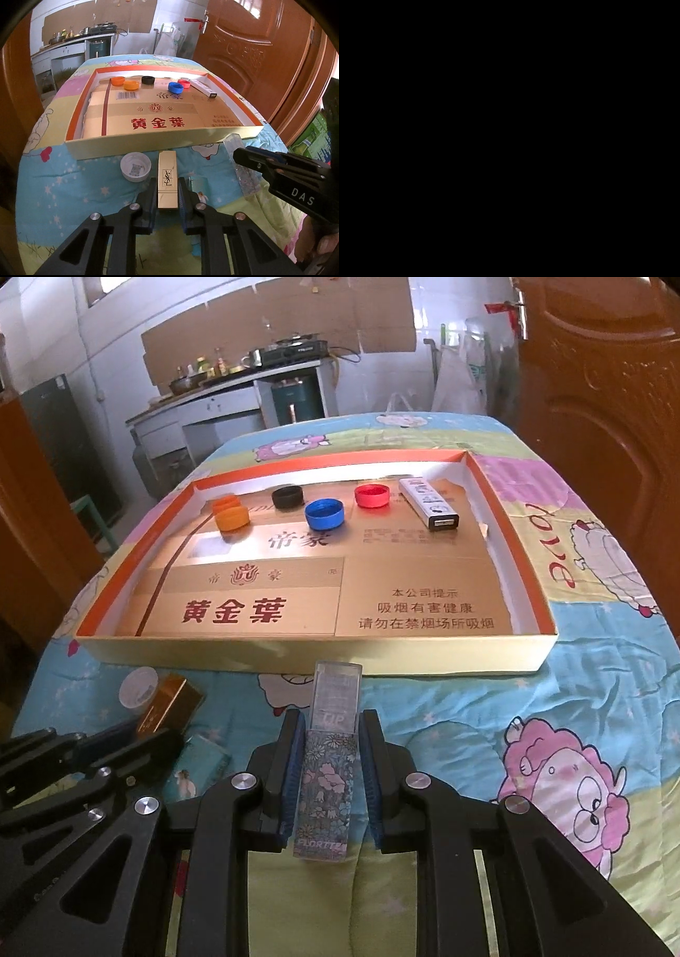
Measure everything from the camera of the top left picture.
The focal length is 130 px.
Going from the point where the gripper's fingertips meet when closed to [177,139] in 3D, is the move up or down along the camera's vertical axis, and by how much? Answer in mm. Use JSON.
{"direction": "up", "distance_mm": 44}

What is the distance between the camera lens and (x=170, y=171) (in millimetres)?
120

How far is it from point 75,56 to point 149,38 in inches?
43.43

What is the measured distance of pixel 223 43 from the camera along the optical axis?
1.932ft

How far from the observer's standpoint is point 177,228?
0.335ft

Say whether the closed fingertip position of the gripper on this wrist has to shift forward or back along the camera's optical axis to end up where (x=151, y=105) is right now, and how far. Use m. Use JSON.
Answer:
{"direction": "forward", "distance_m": 0.065}

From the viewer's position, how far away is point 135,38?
1.343m

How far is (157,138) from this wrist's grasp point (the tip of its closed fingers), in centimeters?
4.6

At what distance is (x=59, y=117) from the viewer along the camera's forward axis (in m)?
0.153

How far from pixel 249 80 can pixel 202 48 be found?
519 mm

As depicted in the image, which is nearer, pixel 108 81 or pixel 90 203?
pixel 90 203

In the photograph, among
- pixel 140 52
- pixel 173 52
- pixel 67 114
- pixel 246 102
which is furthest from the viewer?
pixel 173 52

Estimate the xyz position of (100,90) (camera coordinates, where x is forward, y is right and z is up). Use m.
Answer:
(0.203, -0.128, 0.108)

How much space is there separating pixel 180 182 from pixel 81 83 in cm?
31.5

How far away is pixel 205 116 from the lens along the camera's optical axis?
214 mm

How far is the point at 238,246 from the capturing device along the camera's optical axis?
0.047 m

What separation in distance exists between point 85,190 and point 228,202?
0.153 m

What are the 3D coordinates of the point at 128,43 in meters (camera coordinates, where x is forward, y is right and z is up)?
(1.364, -0.577, 1.516)

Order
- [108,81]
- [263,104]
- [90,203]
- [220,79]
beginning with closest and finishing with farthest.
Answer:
1. [90,203]
2. [108,81]
3. [220,79]
4. [263,104]

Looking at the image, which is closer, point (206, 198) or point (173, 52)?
point (206, 198)

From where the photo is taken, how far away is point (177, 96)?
23.0 centimetres

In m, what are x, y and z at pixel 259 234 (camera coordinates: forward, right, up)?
(0.046, 0.050, -0.048)

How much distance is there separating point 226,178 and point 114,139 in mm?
135

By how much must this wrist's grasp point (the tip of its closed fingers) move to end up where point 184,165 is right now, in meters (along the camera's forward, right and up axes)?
(0.016, 0.019, 0.015)

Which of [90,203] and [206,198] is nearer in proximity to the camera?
[90,203]

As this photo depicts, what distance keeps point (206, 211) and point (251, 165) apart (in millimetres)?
76

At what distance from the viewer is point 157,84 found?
261mm
